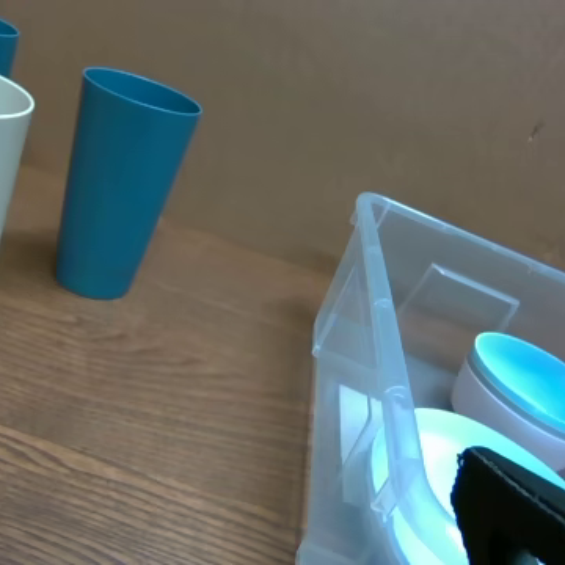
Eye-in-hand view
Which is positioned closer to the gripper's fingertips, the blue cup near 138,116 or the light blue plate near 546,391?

blue cup

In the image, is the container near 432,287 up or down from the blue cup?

down

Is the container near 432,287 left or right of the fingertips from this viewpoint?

right

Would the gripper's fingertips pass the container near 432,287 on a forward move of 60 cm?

Yes.

